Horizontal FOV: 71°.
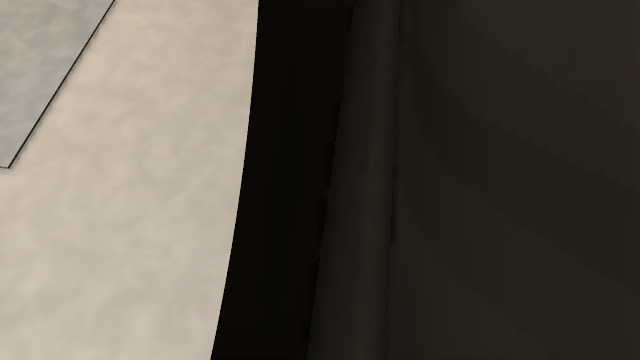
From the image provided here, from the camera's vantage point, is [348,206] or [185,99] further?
[185,99]

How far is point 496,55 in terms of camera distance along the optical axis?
29.7 centimetres

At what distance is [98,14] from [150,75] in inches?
8.36

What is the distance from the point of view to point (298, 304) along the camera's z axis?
3.86 inches

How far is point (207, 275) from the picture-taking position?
2.054 feet

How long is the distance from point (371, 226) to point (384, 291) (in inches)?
4.01

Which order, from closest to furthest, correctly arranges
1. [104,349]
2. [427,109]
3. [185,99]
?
1. [427,109]
2. [104,349]
3. [185,99]

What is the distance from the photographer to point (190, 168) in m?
0.724

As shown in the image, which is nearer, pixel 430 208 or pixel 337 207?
pixel 430 208

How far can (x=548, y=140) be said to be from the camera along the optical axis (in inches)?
8.19

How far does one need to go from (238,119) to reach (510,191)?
0.605 meters

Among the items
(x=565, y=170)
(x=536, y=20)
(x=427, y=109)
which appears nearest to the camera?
(x=565, y=170)

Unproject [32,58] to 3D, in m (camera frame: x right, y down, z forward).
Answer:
(-0.533, -0.225, 0.837)

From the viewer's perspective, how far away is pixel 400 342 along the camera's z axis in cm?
49.4

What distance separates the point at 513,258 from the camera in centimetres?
23.0

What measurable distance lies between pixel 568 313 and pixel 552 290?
15 millimetres

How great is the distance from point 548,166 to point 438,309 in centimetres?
18.8

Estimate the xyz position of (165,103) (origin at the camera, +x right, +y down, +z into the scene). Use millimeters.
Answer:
(-273, -135, 799)

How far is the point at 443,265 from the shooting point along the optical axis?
36.0 cm

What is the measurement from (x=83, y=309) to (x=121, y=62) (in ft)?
1.553

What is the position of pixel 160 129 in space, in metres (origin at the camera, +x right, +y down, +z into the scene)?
(-0.270, -0.086, 0.766)

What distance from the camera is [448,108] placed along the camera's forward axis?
0.412 metres

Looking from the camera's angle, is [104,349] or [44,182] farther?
[44,182]
